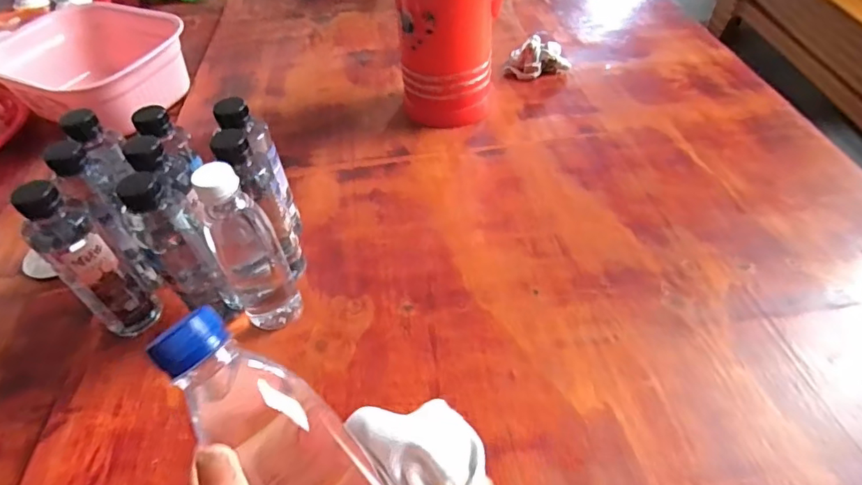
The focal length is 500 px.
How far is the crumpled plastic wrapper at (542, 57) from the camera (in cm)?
80.9
